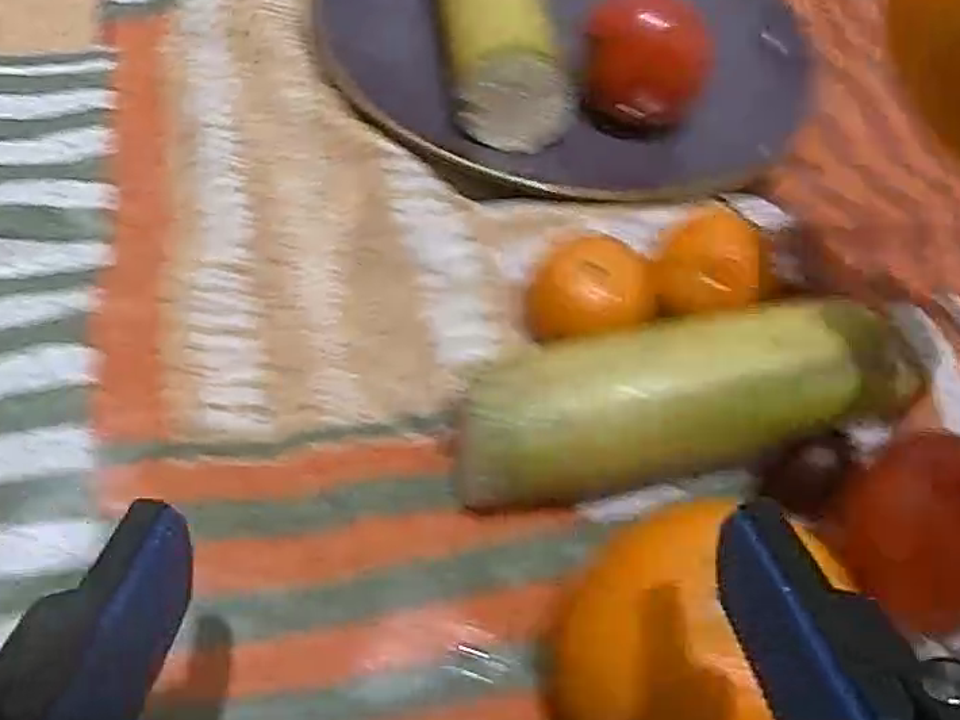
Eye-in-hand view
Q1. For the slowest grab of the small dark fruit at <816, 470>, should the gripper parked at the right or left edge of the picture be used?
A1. Left

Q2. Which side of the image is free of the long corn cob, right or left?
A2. Left

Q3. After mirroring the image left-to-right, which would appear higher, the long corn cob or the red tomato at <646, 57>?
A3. The red tomato

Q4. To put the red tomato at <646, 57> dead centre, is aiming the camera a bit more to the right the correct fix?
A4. Yes

